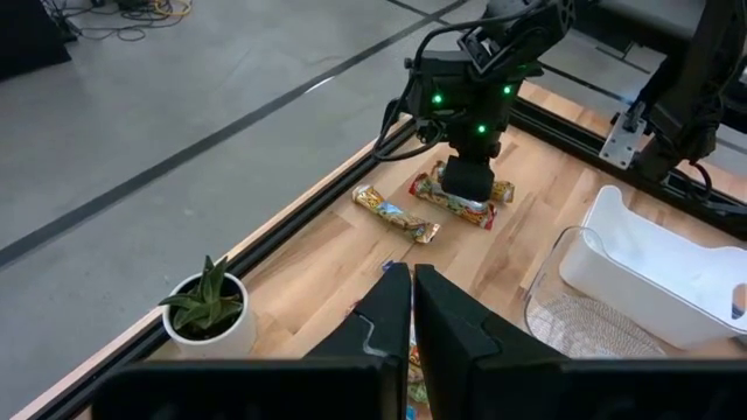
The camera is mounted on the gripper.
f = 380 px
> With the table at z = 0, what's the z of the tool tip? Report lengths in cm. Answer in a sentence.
The drop is 32.5 cm.
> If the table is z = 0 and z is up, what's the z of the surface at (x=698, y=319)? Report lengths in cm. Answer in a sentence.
Its height is 7.1 cm.
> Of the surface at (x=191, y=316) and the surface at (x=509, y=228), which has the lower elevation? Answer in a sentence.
The surface at (x=509, y=228) is lower.
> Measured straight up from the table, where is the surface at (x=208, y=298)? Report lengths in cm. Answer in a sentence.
Its height is 8.2 cm.
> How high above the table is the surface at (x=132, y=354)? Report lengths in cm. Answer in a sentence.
Its height is 1.9 cm.
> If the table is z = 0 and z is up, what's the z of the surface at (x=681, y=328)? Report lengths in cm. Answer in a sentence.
Its height is 4.4 cm.
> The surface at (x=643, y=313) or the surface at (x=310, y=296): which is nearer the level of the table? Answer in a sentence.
It's the surface at (x=310, y=296).
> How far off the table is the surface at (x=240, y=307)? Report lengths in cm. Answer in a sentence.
Its height is 7.3 cm.
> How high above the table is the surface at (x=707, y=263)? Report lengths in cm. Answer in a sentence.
It's 4.3 cm up.
